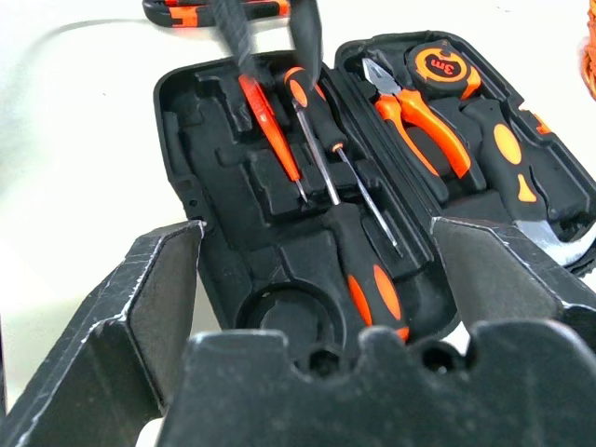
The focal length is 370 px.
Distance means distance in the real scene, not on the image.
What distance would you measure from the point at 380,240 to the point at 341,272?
0.037 m

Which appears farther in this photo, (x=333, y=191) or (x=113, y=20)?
(x=113, y=20)

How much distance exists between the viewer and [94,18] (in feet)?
1.095

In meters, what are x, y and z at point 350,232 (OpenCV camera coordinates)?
(0.033, 0.007, 0.224)

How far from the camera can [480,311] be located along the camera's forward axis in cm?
8.0

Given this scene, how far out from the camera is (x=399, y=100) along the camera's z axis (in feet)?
0.950

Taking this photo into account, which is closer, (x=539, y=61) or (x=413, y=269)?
(x=413, y=269)

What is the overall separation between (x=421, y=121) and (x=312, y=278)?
0.156 m

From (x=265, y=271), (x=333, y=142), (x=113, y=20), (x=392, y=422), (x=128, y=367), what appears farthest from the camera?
(x=113, y=20)

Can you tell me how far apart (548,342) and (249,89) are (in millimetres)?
261

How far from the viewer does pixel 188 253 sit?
8.9 cm

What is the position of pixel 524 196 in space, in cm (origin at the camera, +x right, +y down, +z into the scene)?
(15.6, -1.6, 25.2)

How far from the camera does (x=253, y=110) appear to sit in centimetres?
26.8

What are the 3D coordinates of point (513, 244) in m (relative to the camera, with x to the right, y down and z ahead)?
(0.041, 0.005, 0.070)

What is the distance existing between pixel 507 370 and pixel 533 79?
422mm

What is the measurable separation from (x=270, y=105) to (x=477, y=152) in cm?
15.6

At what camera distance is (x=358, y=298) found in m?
0.207

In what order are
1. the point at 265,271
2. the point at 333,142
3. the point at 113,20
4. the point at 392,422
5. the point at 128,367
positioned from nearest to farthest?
the point at 392,422
the point at 128,367
the point at 265,271
the point at 333,142
the point at 113,20

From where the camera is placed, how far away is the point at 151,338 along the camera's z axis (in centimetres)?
6.3

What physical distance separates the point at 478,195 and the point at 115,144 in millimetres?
257

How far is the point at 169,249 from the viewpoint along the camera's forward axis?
7.6 centimetres

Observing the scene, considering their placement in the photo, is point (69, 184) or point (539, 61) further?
point (539, 61)

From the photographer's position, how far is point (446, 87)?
30.0 centimetres
